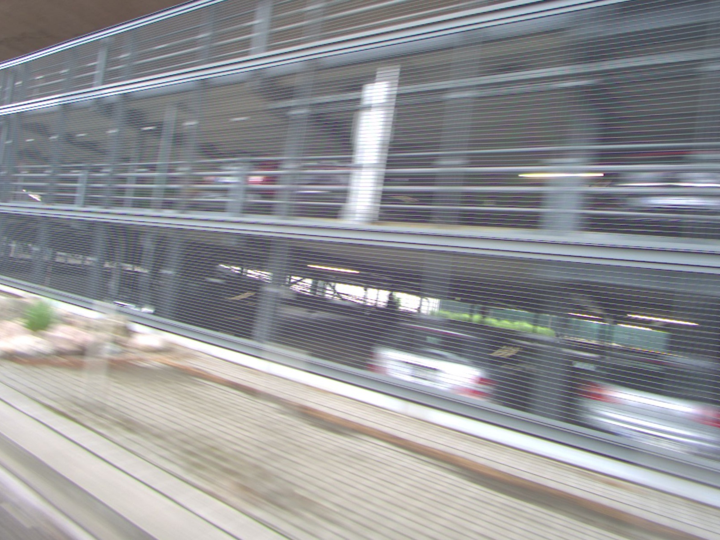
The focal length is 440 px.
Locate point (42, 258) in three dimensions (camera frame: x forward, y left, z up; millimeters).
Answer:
(10420, 7527, 261)

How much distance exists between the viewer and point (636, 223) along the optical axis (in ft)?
14.3

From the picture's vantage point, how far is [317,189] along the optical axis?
21.7 feet

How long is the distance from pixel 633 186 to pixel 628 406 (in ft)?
8.80

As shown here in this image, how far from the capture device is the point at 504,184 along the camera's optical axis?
498 centimetres

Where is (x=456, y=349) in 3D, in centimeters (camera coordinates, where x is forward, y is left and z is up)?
(532, -116, -92)

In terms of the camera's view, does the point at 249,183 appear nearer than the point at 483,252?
No

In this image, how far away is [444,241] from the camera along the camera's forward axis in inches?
208

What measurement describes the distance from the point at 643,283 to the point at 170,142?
7.69 m

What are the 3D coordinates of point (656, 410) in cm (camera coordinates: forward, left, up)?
(528, -350, -160)

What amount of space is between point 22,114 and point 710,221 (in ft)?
48.7

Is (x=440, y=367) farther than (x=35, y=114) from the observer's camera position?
No

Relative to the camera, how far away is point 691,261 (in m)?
4.08

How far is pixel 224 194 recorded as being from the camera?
727 cm

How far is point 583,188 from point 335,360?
23.4ft

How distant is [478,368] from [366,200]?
8.41ft

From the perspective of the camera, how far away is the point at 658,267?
13.7ft

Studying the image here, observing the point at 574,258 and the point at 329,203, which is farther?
the point at 329,203

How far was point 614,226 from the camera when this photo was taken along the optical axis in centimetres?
472

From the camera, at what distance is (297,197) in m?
6.57

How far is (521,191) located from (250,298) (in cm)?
409

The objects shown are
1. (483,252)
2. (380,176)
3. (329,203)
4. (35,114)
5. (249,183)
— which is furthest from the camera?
(35,114)

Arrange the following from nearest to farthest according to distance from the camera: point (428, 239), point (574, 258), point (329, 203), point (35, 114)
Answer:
point (574, 258), point (428, 239), point (329, 203), point (35, 114)
